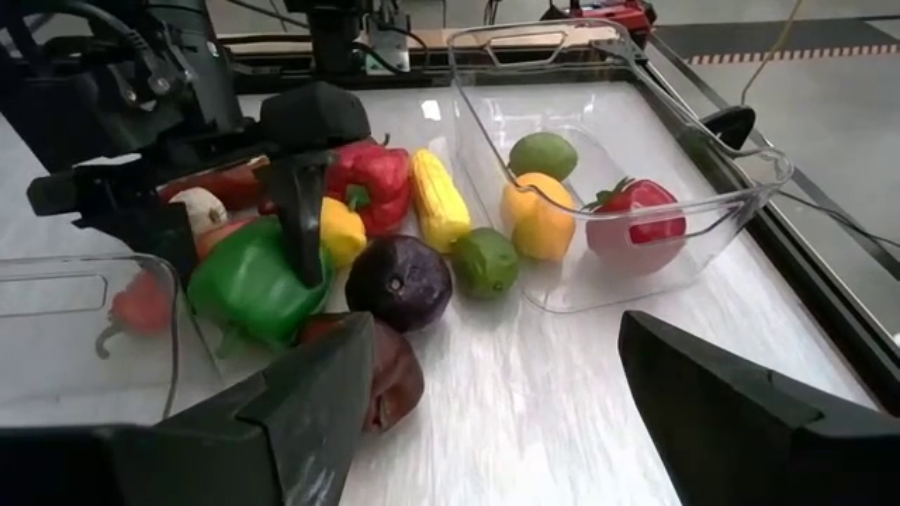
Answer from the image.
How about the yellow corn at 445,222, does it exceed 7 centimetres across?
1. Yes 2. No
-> 2
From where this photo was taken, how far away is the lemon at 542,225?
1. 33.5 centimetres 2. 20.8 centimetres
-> 1
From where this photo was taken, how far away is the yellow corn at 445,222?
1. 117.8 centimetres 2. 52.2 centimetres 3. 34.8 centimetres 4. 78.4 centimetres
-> 3
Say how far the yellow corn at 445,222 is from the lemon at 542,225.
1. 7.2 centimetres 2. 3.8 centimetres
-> 1
